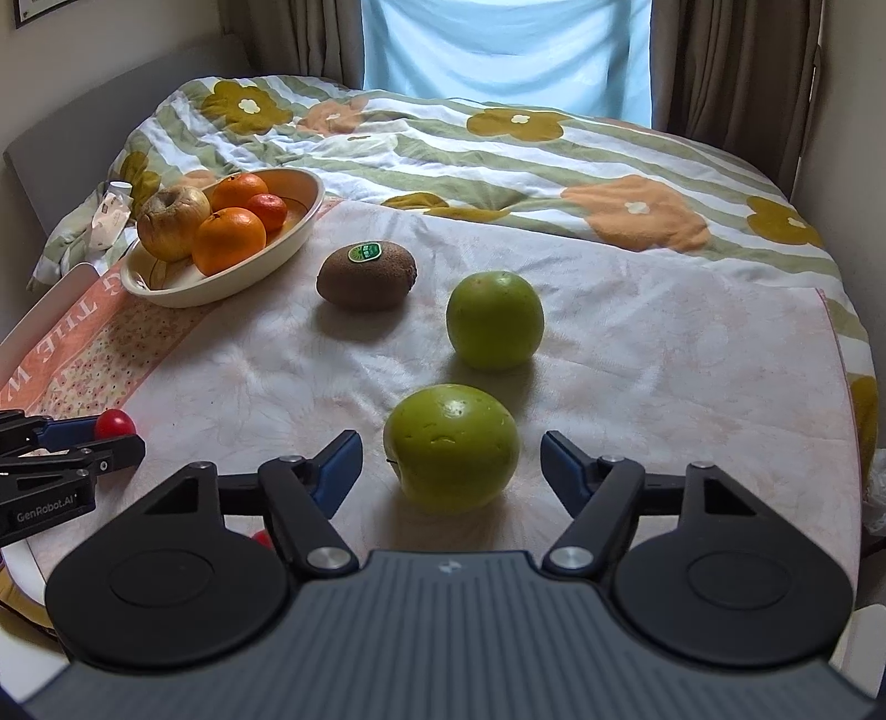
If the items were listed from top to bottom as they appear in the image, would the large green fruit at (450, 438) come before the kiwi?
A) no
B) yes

A

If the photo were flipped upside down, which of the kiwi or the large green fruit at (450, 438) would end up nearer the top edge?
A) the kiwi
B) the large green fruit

B

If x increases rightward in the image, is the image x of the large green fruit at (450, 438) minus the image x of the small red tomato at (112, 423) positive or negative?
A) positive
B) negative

A

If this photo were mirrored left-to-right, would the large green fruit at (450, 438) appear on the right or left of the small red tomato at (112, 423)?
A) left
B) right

A

